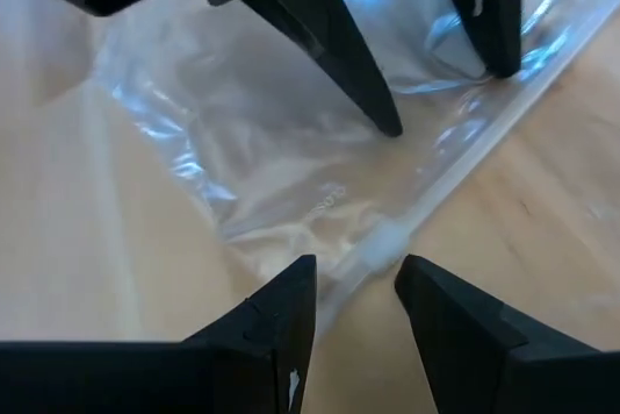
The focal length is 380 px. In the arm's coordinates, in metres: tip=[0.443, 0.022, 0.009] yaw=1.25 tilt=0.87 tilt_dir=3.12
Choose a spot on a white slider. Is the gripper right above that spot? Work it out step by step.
White slider: at (381, 242)
Spot straight below the gripper: (368, 277)
Error right in the image ≈ 0.005 m
Error up in the image ≈ 0.010 m
Image right, in the arm's axes = (cos(yaw), sin(yaw)) = (cos(1.25), sin(1.25)) = (0.315, 0.949)
Image up, in the arm's axes = (-sin(yaw), cos(yaw)) = (-0.949, 0.315)
Move = error right × image right + error up × image up = 0.005 × (0.315, 0.949) + 0.010 × (-0.949, 0.315) = (-0.008, 0.008) m
Target = tip + move = (0.443, 0.022) + (-0.008, 0.008) = (0.435, 0.030) m
Distance to move = √((-0.008)² + 0.008²) = 0.011 m
Lined up (within 0.02 m)? 0.011 < 0.02, so yes
